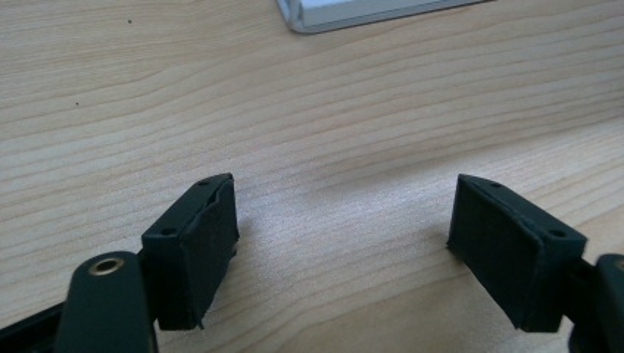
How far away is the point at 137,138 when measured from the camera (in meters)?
0.127

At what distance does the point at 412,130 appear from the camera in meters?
0.128

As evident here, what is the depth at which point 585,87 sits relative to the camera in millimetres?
139

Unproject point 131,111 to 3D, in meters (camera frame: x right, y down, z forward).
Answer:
(-0.076, -0.028, 0.134)

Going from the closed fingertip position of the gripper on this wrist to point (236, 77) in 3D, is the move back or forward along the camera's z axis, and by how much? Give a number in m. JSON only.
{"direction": "forward", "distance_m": 0.030}

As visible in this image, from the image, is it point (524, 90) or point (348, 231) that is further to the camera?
point (524, 90)

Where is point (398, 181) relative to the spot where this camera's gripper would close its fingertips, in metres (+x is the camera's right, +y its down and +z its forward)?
(0.022, -0.006, 0.003)

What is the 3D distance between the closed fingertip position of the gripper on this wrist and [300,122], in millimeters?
37

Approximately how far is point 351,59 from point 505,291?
4.49 inches

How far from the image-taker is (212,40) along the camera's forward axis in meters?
0.155

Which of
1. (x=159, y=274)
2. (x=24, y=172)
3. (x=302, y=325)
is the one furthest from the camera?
(x=24, y=172)

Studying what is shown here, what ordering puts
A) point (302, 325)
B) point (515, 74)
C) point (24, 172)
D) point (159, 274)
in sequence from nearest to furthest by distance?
1. point (159, 274)
2. point (302, 325)
3. point (24, 172)
4. point (515, 74)

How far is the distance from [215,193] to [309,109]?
0.218 ft

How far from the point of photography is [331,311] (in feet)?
0.312

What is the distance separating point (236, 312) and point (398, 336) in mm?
48

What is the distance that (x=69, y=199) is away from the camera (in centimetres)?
11.3

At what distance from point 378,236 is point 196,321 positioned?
2.45 inches

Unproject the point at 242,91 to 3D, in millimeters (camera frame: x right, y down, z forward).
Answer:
(-30, -37, 138)

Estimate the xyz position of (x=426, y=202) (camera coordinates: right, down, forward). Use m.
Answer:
(0.040, 0.009, 0.113)

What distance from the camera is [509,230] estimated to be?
0.069 m

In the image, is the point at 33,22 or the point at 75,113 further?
the point at 33,22

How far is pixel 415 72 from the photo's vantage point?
0.472 ft

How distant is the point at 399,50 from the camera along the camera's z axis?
0.496ft

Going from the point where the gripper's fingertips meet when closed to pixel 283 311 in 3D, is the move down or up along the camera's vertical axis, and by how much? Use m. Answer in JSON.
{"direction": "down", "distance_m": 0.033}

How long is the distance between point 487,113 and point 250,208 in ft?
0.339

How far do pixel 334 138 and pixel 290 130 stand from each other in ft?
0.059

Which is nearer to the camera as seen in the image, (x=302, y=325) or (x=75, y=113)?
(x=302, y=325)
